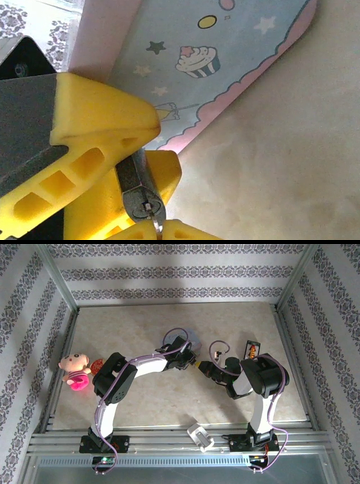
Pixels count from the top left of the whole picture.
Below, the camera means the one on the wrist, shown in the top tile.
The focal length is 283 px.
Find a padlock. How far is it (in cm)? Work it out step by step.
Pixel: (139, 201)
Edge pixels: (123, 203), (157, 191)
Apparent size = √((157 - 123)² + (203 - 191)²) = 36 px
Actual size ≈ 1.2 cm
Distance = focal length · actual size / apparent size = 283 · 1.2 / 36 = 9.4 cm
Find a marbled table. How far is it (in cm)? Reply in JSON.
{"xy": [299, 190], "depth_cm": 9.5}
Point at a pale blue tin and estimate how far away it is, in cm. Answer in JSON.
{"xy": [228, 33], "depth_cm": 9.6}
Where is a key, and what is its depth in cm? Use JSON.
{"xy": [155, 223], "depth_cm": 8.6}
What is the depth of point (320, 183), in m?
0.09
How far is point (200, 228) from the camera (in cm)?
14.3
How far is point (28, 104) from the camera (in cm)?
9.6
